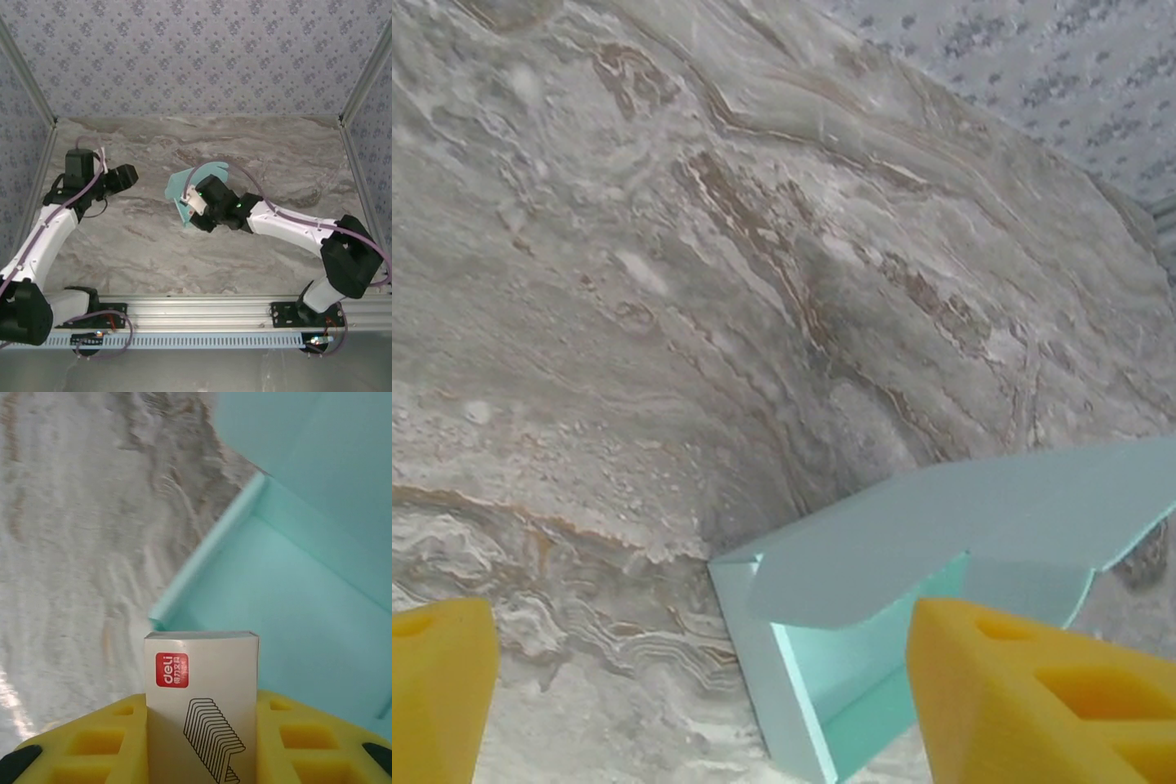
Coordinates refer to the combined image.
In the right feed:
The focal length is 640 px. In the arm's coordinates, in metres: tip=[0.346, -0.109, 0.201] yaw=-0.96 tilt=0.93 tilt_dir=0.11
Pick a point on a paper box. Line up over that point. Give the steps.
Paper box: pixel (946, 548)
Spot straight below the gripper: (437, 620)
Gap right in the picture ≈ 0.147 m
Gap up in the picture ≈ 0.025 m
Picture right, in the arm's axes = (cos(yaw), sin(yaw)) = (cos(-0.96), sin(-0.96)) = (0.574, -0.819)
Picture up, in the arm's axes = (-sin(yaw), cos(yaw)) = (0.819, 0.574)
Move = gap right · picture right + gap up · picture up = 0.147 · (0.574, -0.819) + 0.025 · (0.819, 0.574) = (0.105, -0.106) m
New position = tip + move = (0.346, -0.109) + (0.105, -0.106) = (0.451, -0.215) m
Distance to move = √(0.105² + (-0.106)²) = 0.149 m
Lined up before moving (within 0.02 m)? 0.149 ≥ 0.02, so no
